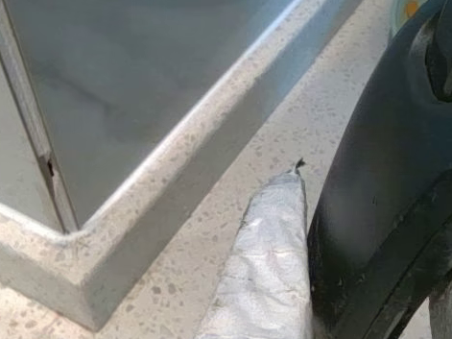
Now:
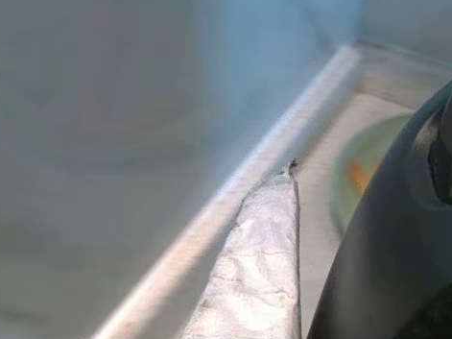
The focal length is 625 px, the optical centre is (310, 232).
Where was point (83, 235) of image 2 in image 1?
[152, 24]
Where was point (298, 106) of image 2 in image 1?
out of view
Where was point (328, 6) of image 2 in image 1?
out of view
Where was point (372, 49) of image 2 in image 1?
out of view
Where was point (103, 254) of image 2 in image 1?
[168, 54]
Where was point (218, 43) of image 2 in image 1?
out of view
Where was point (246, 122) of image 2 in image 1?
out of view
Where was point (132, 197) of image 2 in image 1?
out of view
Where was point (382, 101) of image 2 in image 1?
out of view
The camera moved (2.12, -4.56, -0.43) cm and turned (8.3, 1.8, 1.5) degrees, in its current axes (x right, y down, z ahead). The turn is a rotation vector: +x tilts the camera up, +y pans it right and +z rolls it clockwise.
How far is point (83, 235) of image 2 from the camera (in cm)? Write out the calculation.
Same point in image 1: (152, 24)
Lens distortion: small
With the camera's turn undone = (152, 24) rotated by (-8.3, -1.8, -1.5) degrees = (133, 124)
Disparity in y = 124 - 235 = -111 px
Pixels from centre = 124 - 232 = -108 px
Depth = (focal length * move down - pixels from centre * move ahead) / disparity = (625 * (-4.56) - (-108) * (-0.43)) / (-111) = (-2850 - 46.44) / (-111) = -2896.44 / (-111) = 26.1 cm
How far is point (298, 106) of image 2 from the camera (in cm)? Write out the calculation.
Same point in image 1: out of view, so can't triangulate
Depth by eye ≈ 46.4 cm
